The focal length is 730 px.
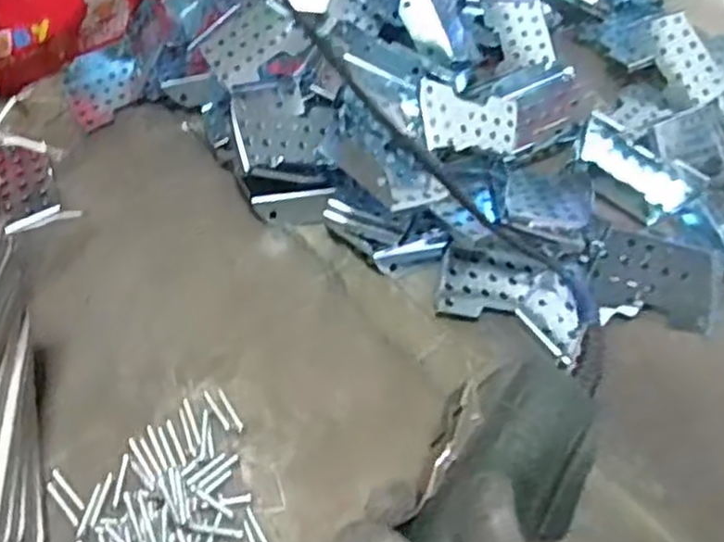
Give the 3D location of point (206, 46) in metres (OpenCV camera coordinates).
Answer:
(-0.098, -0.141, 0.433)

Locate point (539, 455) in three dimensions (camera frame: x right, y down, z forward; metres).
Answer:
(0.067, 0.070, 0.313)

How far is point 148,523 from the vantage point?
316mm

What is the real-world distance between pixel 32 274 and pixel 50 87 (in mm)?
145

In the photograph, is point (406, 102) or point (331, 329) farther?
point (406, 102)

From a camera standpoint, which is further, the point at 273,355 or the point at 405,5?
the point at 405,5

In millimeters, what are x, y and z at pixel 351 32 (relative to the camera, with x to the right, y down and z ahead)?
(-7, -159, 471)

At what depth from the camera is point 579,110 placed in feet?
1.567

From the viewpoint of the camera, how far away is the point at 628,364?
410 mm

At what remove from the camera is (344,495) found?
0.346 meters

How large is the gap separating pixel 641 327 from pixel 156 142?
0.297 metres

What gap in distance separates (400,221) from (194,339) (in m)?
0.129

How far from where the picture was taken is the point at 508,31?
1.681 ft

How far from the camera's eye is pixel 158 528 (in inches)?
12.43

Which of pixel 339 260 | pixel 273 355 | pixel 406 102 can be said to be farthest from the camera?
pixel 406 102

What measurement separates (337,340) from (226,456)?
0.269ft

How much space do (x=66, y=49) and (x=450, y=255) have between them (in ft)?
0.927

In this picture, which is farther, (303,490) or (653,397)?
(653,397)

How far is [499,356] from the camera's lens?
39.9 cm

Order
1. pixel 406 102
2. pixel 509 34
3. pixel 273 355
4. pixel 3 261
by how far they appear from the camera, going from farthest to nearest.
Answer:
pixel 509 34, pixel 406 102, pixel 273 355, pixel 3 261

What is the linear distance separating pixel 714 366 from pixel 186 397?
27.7 cm

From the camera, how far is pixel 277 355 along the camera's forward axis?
376 millimetres

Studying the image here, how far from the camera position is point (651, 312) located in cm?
42.7
